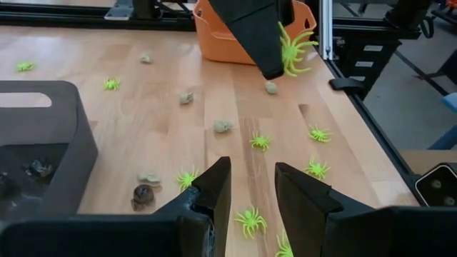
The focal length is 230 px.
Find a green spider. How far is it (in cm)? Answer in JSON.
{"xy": [251, 220], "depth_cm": 22.3}
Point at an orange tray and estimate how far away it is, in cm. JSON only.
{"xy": [221, 48], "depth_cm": 40.2}
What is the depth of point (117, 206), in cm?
22.6
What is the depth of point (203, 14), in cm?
44.7
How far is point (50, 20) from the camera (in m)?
0.483
